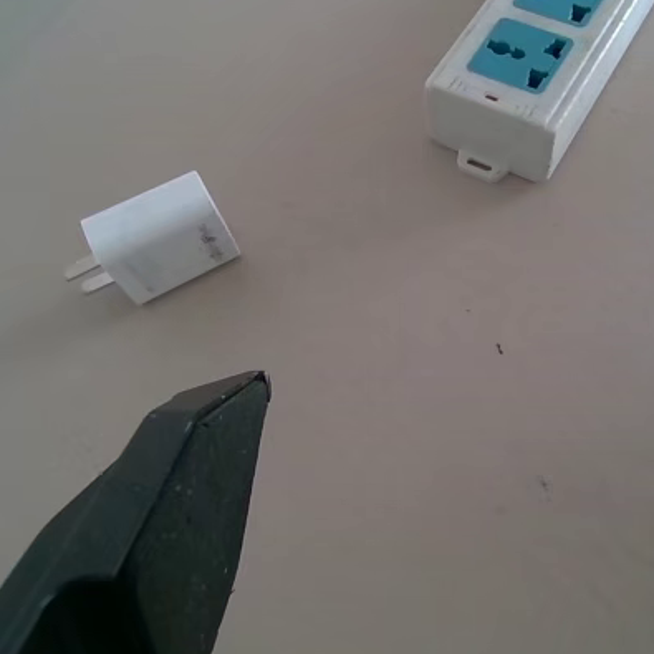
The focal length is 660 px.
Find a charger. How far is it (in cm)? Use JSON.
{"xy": [158, 239], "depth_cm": 24.3}
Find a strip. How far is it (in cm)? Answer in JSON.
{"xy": [548, 50], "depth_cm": 25.6}
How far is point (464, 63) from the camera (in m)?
0.253
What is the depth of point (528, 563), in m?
0.207
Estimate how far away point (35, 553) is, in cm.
6.1
